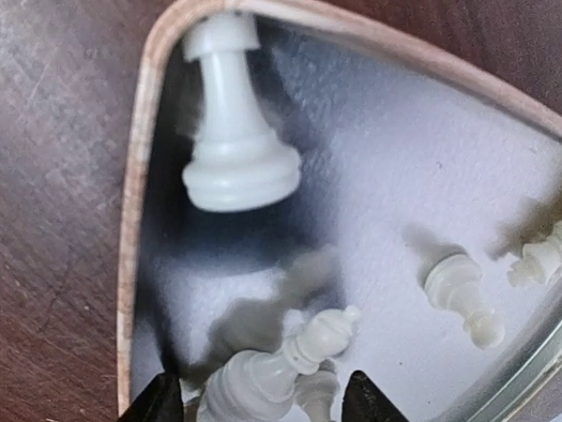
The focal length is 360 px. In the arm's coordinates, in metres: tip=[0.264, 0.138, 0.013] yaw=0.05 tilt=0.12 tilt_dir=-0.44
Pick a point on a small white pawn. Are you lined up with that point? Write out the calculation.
Small white pawn: at (451, 284)
Where the gripper would land: (261, 390)
Offset right in the image ~ 0.047 m
Offset up in the image ~ 0.035 m
Image right, in the arm's axes = (cos(yaw), sin(yaw)) = (cos(0.05), sin(0.05)) = (0.999, 0.050)
Image up, in the arm's axes = (-sin(yaw), cos(yaw)) = (-0.050, 0.999)
Move = offset right * image right + offset up * image up = 0.047 * (0.999, 0.050) + 0.035 * (-0.050, 0.999) = (0.045, 0.037) m
Goal = tip + move = (0.264, 0.138) + (0.045, 0.037) = (0.309, 0.175) m
Length of the move = sqrt(0.045**2 + 0.037**2) = 0.058 m
Lined up (within 0.02 m)? 0.058 >= 0.02, so no
